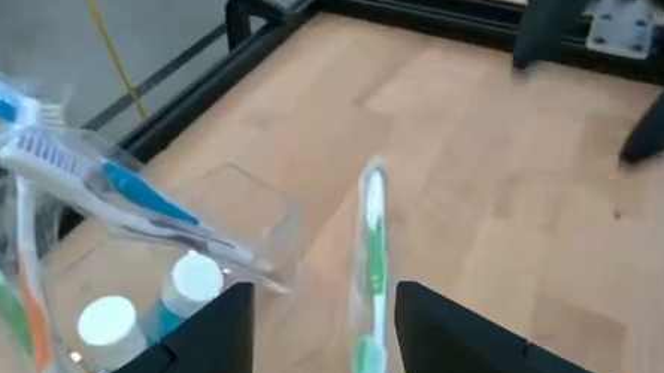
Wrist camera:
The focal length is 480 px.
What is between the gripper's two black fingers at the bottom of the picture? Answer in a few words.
A green and white wrapped toothbrush

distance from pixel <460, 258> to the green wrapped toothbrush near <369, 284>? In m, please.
Roughly 0.064 m.

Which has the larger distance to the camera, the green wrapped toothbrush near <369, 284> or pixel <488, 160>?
Pixel <488, 160>.

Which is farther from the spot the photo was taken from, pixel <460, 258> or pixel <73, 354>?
Pixel <460, 258>.

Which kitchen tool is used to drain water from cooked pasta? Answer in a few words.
A colander

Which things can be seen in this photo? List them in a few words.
Wrapped toothbrushes, white-capped containers, clear plastic container, wooden tabletop, black gripper fingers

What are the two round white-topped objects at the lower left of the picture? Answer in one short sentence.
They look like small bottles or tubes with white caps.

